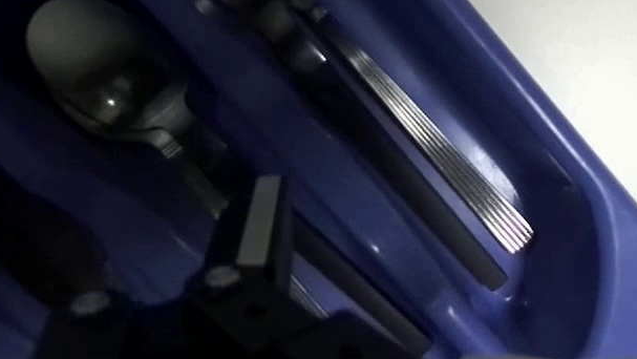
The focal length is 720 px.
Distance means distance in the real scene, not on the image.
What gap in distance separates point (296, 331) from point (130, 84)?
6.42 inches

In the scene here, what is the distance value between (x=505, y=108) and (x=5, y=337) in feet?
0.63

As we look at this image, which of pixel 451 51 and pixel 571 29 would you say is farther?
pixel 571 29

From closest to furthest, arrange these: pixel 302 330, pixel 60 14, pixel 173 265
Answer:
pixel 302 330 → pixel 60 14 → pixel 173 265

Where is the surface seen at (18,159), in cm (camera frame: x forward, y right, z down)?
(24.1, -9.9, -0.7)

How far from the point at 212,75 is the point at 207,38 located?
14 mm

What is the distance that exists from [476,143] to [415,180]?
0.03m

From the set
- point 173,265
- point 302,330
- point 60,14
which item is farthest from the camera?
point 173,265

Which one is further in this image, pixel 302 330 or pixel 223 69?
pixel 223 69

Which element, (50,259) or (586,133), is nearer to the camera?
(50,259)

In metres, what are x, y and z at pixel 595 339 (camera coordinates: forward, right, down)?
(0.258, 0.099, 0.056)

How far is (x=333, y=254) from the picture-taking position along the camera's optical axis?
0.884 feet

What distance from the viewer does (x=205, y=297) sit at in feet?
0.37

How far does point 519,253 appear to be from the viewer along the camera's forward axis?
280 mm

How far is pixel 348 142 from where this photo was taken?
26.4cm

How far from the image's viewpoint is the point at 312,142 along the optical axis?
0.26 meters

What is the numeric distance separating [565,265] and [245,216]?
0.547 ft

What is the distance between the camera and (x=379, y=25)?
0.26m

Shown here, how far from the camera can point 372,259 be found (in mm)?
271

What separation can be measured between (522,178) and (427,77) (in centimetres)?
5.2

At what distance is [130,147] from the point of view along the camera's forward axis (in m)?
0.26

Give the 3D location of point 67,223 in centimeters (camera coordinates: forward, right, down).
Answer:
(25.2, -8.6, 1.4)

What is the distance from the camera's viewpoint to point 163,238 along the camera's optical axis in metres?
0.26
